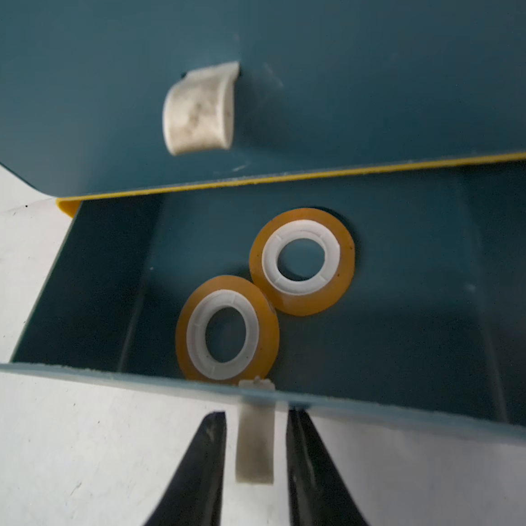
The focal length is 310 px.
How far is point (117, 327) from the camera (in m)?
0.169
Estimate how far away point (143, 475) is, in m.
0.147
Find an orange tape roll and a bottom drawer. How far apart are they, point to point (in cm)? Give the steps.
Orange tape roll: at (301, 298), depth ≈ 15.2 cm
Bottom drawer: at (468, 338), depth ≈ 13.1 cm
Gap across the image ≈ 7.0 cm
Depth gap = 15.2 - 13.1 = 2.1 cm
Straight-line distance = √(gap across the image² + depth gap²) = √(7.0² + 2.1²) = 7.3 cm
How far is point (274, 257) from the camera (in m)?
0.163
